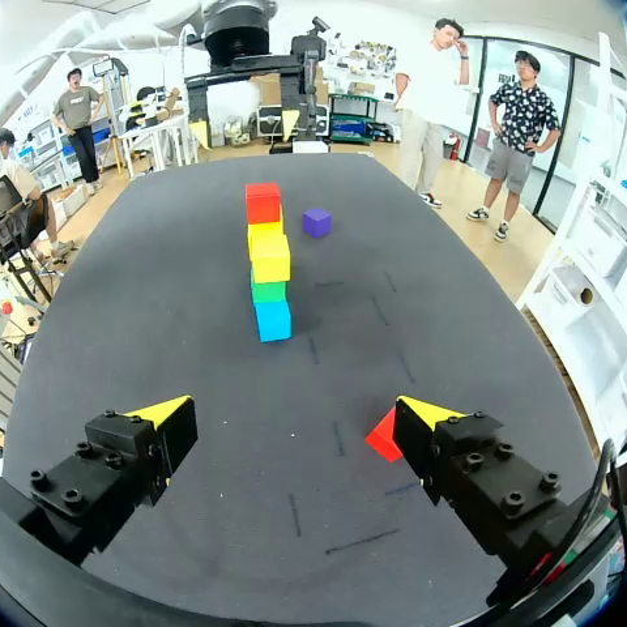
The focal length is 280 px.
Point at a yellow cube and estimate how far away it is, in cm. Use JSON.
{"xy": [272, 254], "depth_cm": 21.8}
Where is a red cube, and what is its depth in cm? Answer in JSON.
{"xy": [263, 195], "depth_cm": 23.0}
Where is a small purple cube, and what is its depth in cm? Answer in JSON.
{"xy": [315, 218], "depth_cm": 37.6}
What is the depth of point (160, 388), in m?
0.226
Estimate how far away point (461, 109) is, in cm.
288.6
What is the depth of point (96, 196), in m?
2.504
